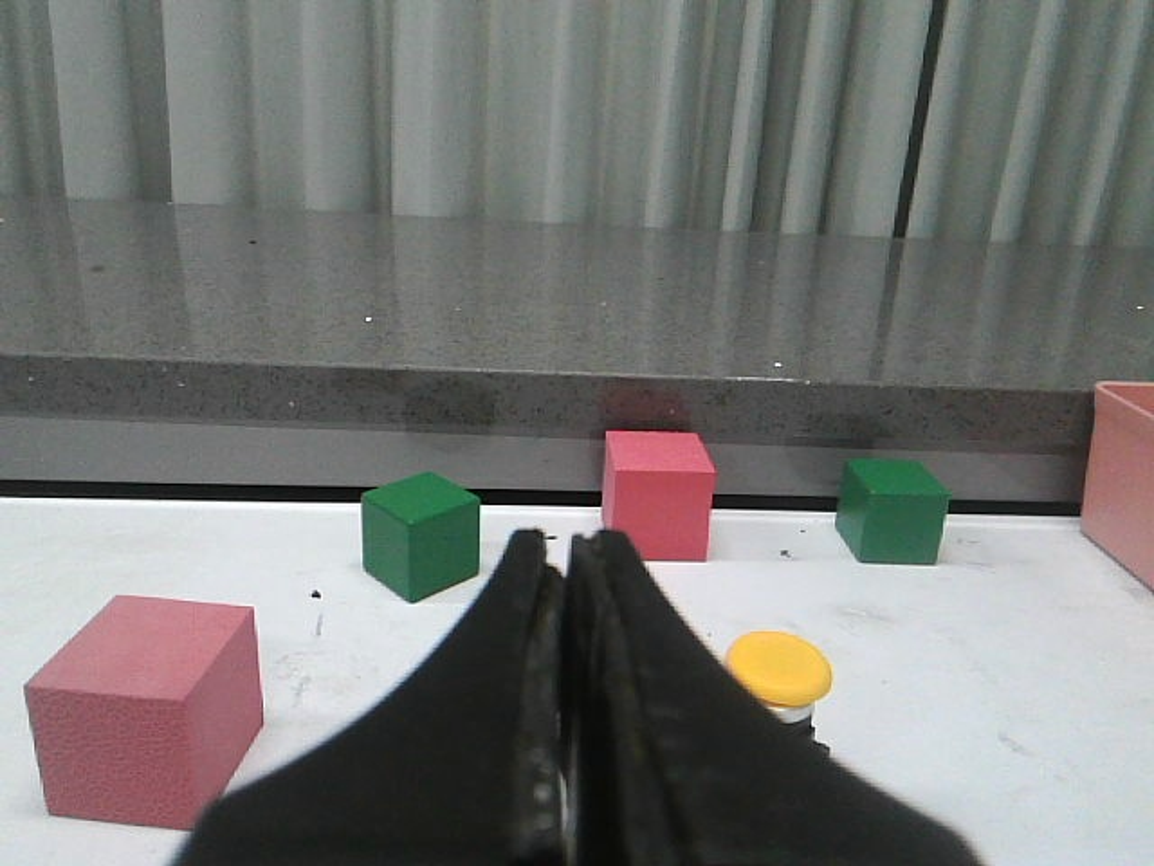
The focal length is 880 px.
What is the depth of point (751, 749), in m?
0.065
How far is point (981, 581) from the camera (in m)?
0.528
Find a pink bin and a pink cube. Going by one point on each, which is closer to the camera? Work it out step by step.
Pink bin: at (1120, 473), depth ≈ 54.4 cm
Pink cube: at (146, 711), depth ≈ 31.4 cm
Comparison: 31.4 < 54.4
Closer to the camera: pink cube
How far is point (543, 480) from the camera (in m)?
0.594
